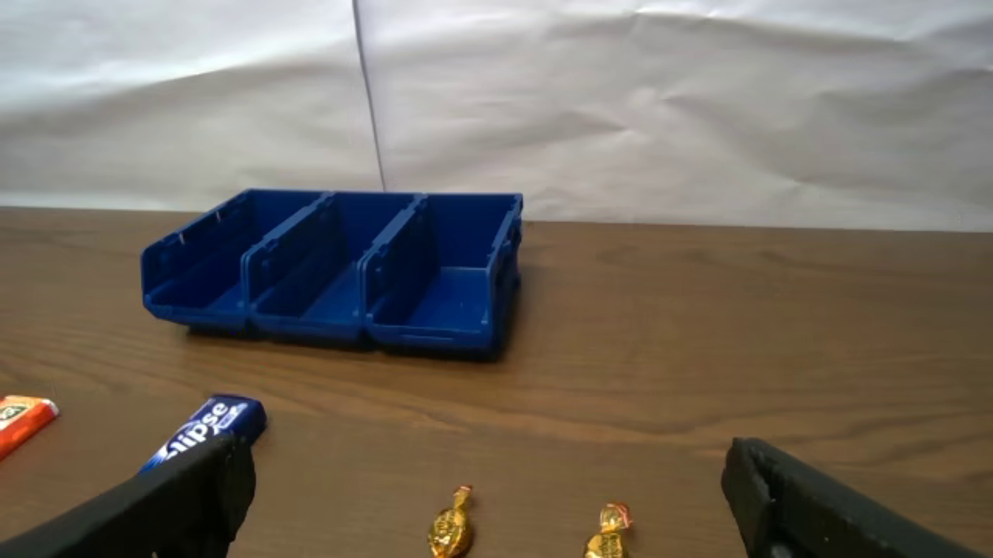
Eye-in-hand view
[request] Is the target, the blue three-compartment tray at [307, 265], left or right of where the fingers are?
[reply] Left.
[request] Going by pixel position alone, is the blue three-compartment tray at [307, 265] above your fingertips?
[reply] Yes.
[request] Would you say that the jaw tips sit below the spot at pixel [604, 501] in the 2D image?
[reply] No.
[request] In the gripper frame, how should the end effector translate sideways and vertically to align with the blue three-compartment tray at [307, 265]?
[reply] Left by 17.6 centimeters, then down by 13.1 centimeters.
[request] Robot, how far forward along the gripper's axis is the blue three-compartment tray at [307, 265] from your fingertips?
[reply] 33.9 centimeters.
